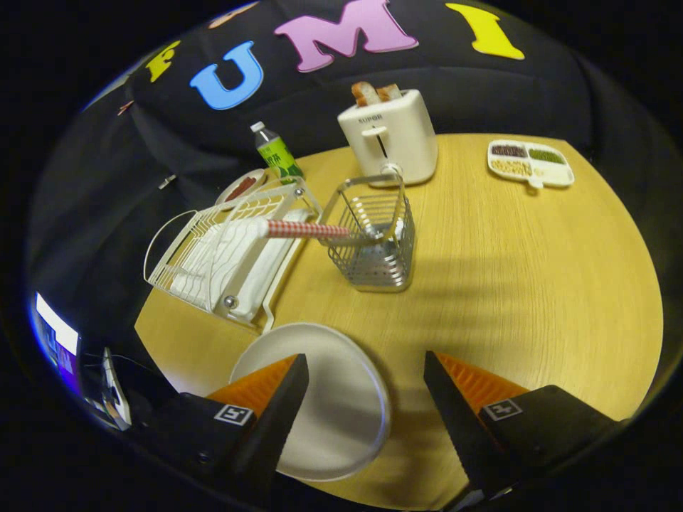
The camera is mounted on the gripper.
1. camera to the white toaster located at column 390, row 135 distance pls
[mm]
Looks like 282 mm.
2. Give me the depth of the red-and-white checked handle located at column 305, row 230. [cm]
I'd estimate 18.3 cm.
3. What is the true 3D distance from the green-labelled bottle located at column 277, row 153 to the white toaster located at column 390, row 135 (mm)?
Close to 281 mm.
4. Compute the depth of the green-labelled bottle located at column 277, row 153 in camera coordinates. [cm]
45.6 cm.
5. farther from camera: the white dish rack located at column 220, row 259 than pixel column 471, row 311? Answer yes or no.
yes
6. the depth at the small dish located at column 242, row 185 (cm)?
Its depth is about 68.8 cm.
